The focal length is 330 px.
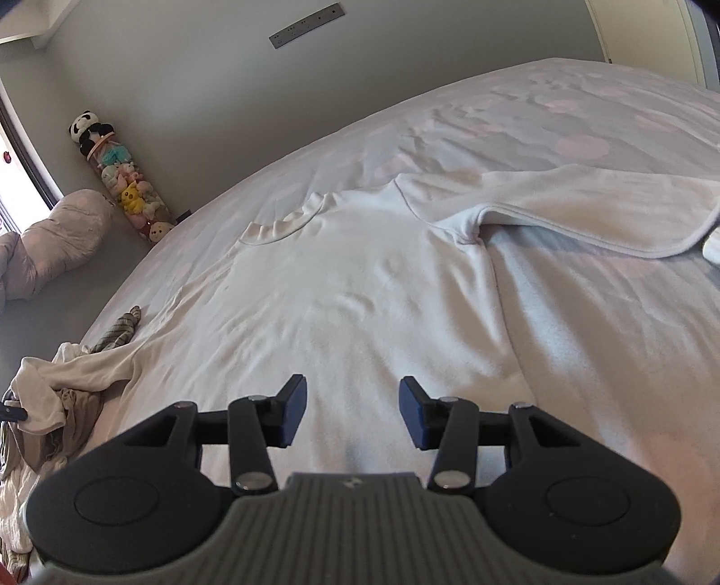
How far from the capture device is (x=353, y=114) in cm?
163.9

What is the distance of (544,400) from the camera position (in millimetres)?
142

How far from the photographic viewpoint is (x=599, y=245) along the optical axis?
0.622 ft

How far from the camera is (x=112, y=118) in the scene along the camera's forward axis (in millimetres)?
1548

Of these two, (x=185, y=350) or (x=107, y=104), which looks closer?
(x=185, y=350)

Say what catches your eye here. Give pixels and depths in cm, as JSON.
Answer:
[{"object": "white long-sleeved shirt", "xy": [360, 288], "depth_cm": 28.3}]

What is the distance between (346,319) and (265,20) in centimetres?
190.7

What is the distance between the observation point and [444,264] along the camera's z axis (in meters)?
0.25

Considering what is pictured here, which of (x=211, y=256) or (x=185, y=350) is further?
(x=211, y=256)

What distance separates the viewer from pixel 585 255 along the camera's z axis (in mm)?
191

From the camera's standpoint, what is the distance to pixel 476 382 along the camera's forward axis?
0.17 m

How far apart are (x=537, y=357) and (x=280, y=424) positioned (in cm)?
13.8

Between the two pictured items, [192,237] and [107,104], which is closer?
[192,237]

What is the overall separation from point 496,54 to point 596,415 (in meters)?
1.98

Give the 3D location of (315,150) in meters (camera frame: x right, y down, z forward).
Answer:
(-0.112, -0.436, 0.886)

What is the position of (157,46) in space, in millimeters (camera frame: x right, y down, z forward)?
(-1176, -1531, 1298)

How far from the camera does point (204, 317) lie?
1.289 feet

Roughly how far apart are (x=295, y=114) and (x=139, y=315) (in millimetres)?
1535
